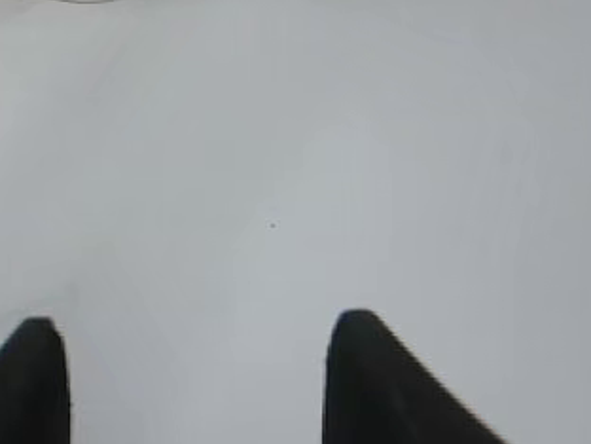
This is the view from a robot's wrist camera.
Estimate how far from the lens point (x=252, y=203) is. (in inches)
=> 16 inches
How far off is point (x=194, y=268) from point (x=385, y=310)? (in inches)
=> 3 inches
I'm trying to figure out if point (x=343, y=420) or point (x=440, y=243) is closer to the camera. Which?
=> point (x=343, y=420)
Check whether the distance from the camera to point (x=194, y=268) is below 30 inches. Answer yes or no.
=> yes
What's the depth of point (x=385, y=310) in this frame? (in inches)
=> 15 inches
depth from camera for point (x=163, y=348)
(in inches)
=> 14 inches
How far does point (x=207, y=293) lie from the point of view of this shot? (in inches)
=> 15 inches
